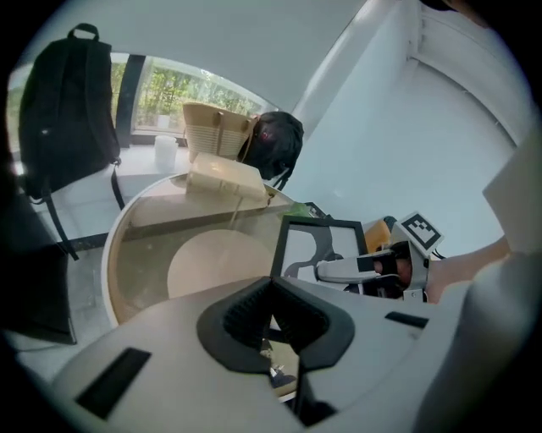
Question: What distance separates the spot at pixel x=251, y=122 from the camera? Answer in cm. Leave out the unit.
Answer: 53.4

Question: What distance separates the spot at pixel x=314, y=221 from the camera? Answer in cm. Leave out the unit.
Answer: 22.7

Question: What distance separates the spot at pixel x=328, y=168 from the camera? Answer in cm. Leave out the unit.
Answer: 128.3

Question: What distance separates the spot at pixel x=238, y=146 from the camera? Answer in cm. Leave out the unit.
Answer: 59.4

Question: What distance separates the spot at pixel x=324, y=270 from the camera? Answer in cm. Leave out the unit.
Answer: 15.4

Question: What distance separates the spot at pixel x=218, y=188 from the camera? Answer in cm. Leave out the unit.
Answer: 33.9

